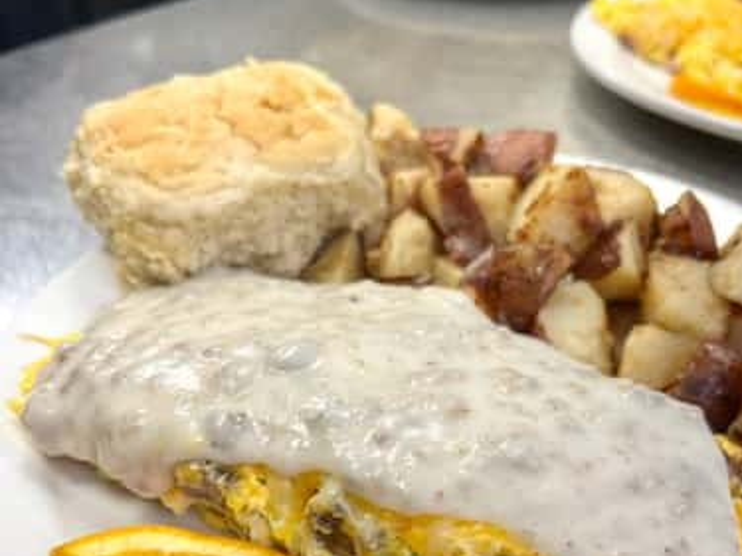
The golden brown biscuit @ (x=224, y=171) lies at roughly 46.3 centimeters from the camera.
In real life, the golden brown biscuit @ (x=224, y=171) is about 8.8 centimeters long.
